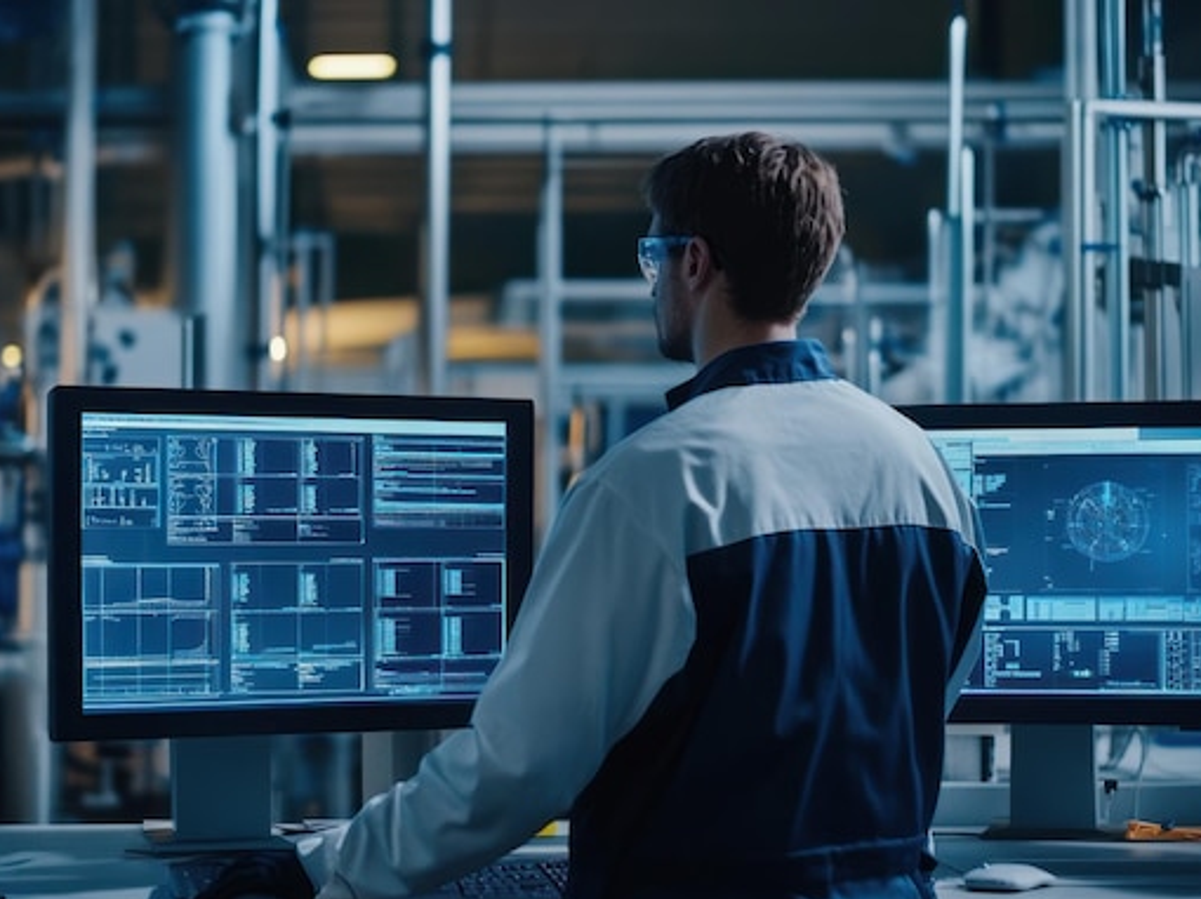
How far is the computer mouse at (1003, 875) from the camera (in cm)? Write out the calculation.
Endpoints: (963, 877), (1055, 878)
Real size ≈ 8.0 cm
Size in the image = √((1055 - 963)² + (878 - 877)²) = 92 px
Focal length ≈ 1790 px
Distance = focal length × real size / size in the image = 1790 × 8.0 / 92 = 155.7 cm
